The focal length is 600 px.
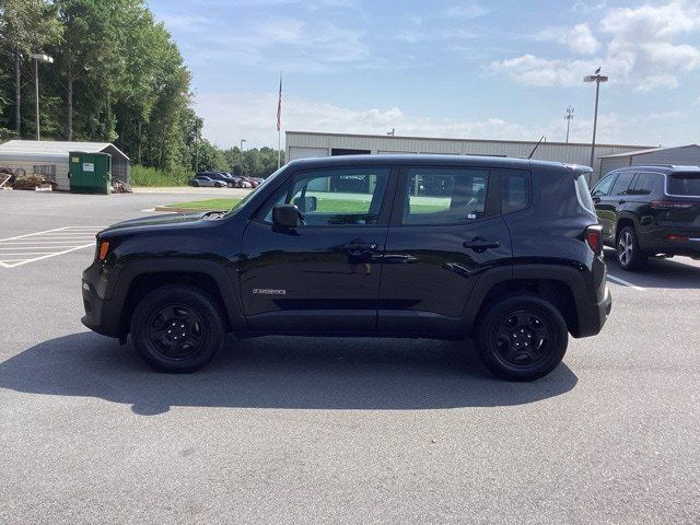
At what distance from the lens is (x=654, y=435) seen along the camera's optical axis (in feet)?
13.3

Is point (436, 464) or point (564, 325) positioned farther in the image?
point (564, 325)

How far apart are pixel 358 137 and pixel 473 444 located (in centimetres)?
3843

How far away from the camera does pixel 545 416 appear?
4359 mm

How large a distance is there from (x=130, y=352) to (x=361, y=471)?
2.98 meters

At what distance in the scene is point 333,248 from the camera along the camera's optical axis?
486 centimetres

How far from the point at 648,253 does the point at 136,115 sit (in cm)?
6172

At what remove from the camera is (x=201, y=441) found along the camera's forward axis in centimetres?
382

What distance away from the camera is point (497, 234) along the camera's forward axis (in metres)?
4.91

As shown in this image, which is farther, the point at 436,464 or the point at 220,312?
the point at 220,312

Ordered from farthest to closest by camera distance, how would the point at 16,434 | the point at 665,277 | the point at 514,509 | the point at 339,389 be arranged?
the point at 665,277, the point at 339,389, the point at 16,434, the point at 514,509

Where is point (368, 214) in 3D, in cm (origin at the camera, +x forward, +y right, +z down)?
(497, 15, -39)

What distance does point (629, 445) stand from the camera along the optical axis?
3.89 metres

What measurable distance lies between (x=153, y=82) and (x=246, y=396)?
211 ft

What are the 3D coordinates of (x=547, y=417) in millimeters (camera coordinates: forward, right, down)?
(4336, 1415, 1110)

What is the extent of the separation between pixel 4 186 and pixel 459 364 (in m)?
36.6

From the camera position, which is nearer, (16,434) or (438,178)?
(16,434)

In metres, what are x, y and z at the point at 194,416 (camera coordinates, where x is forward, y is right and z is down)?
(4.21, -1.09, 1.07)

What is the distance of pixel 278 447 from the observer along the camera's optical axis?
3768mm

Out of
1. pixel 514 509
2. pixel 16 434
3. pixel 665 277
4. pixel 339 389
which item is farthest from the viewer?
pixel 665 277

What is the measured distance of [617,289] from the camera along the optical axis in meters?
9.36

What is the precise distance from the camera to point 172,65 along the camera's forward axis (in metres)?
65.1

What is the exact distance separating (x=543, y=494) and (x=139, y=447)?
238 cm
